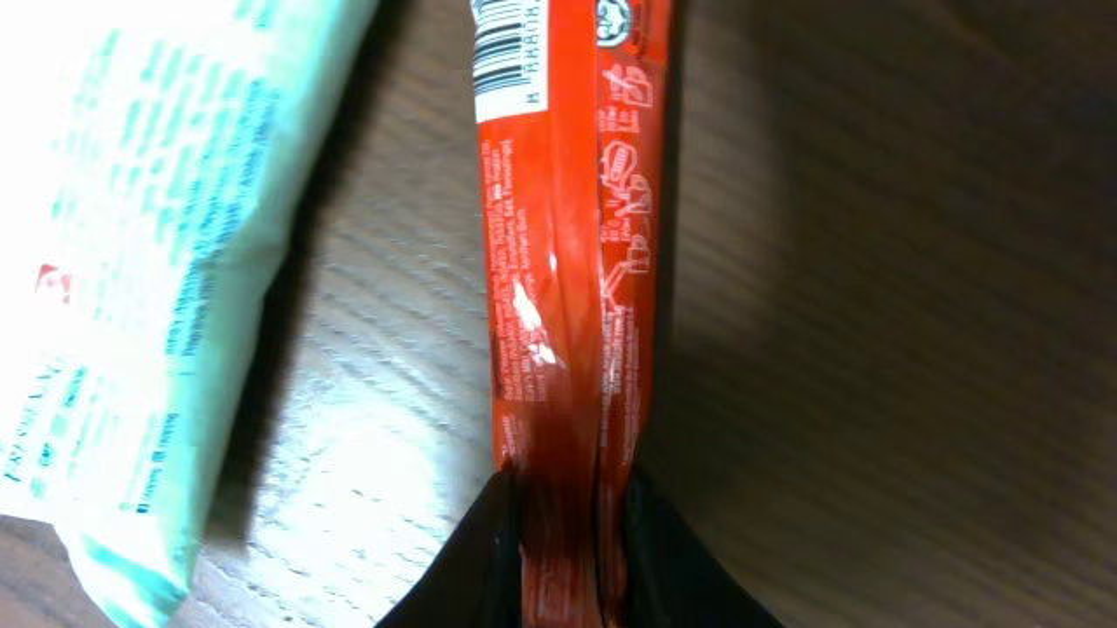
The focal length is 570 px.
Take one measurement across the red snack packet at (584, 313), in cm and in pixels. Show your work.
Physical size ≈ 2.5 cm
Opposite edges: (491, 313), (653, 313)
Size in the image = 653 - 491 = 162 px
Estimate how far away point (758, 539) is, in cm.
9.7
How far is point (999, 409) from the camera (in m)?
0.09
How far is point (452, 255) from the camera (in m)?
0.10
